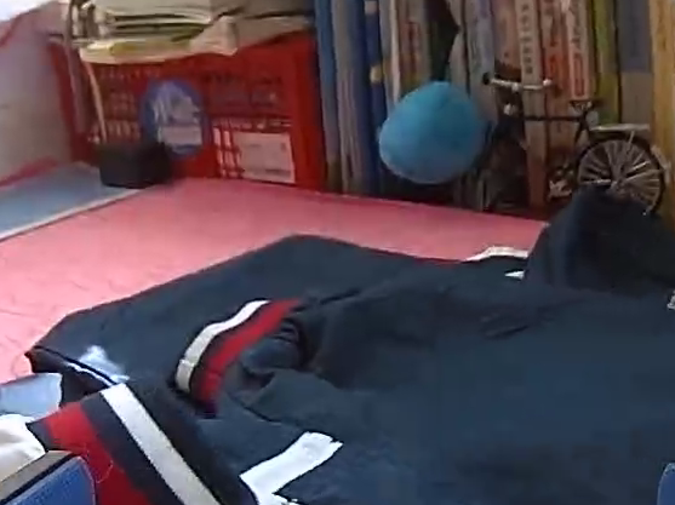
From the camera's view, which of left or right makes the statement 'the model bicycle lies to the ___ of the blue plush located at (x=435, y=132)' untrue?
left
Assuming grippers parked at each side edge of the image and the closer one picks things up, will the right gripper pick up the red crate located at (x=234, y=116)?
no
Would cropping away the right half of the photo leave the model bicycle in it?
no
